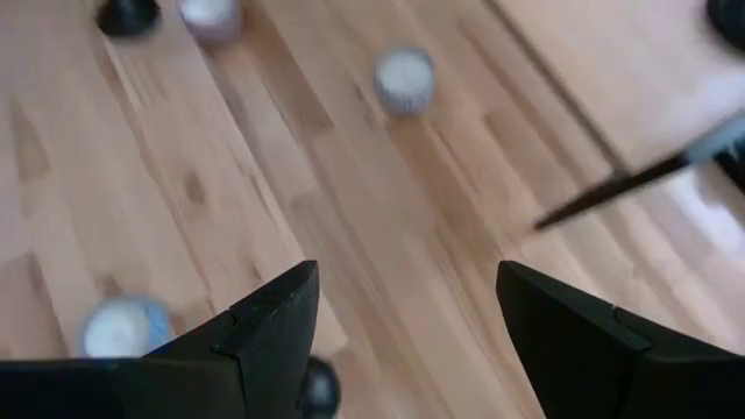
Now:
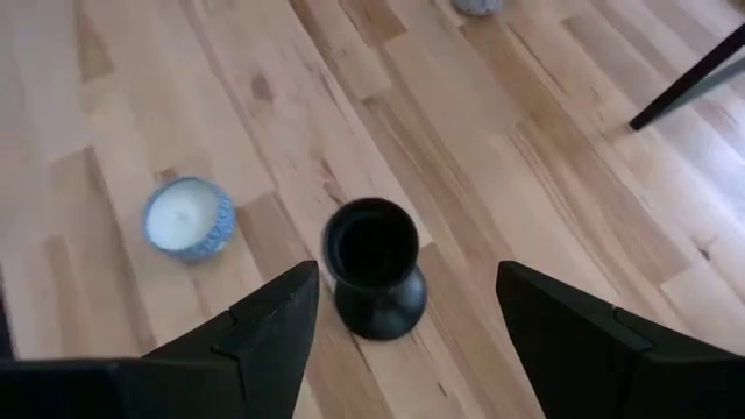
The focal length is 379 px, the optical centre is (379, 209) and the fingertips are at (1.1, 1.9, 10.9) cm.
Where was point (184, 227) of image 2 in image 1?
[121, 344]
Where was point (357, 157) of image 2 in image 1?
[283, 261]
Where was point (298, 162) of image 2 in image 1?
[229, 266]
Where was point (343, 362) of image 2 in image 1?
out of view
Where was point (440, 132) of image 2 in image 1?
[361, 235]
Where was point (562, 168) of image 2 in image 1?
[470, 271]
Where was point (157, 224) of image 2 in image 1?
[96, 341]
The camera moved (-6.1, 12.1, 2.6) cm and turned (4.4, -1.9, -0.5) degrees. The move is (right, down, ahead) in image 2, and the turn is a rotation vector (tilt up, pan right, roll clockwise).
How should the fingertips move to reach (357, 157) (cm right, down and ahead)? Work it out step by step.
In image 1: (283, 261)
Lens distortion: small
Without the rotation = (283, 261) rotated by (-4.4, 1.9, 0.5) degrees = (294, 290)
Shift in y = 290 − 157 = 133 px
Pixels from centre = 290 − 209 = 81 px
Depth = (focal length × move down − pixels from centre × move ahead) ÷ shift = (379 × 12.1 − 81 × 2.6) ÷ 133 = (4585.9 − 210.6) ÷ 133 = 4375.3 ÷ 133 = 32.9 cm
Right of the camera = (x − centre x) × depth ÷ focal length = (357 − 379) × 32.9 ÷ 379 = -1.9 cm
Down from the camera = (y − centre y) × depth ÷ focal length = (157 − 209) × 32.9 ÷ 379 = -4.5 cm
Offset = (right, down, depth) − fingertips = (-1.9, -4.5, 32.9) − (1.1, 1.9, 10.9) = (-3.0, -6.4, 22.0) cm
If I closed now, would that point be between the fingertips? no
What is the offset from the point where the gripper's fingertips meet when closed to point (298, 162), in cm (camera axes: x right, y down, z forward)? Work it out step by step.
In image 1: (229, 266)
Lens distortion: small
Without the rotation = (229, 266) rotated by (-4.4, 1.9, 0.5) degrees = (241, 294)
Shift in y = 294 − 162 = 132 px
Pixels from centre = 294 − 209 = 85 px
Depth = (focal length × move down − pixels from centre × move ahead) ÷ shift = (379 × 12.1 − 85 × 2.6) ÷ 132 = (4585.9 − 221) ÷ 132 = 4364.9 ÷ 132 = 33.1 cm
Right of the camera = (x − centre x) × depth ÷ focal length = (298 − 379) × 33.1 ÷ 379 = -7.1 cm
Down from the camera = (y − centre y) × depth ÷ focal length = (162 − 209) × 33.1 ÷ 379 = -4.1 cm
Offset = (right, down, depth) − fingertips = (-7.1, -4.1, 33.1) − (1.1, 1.9, 10.9) = (-8.2, -6.0, 22.2) cm
If I closed now, would that point be between the fingertips? no
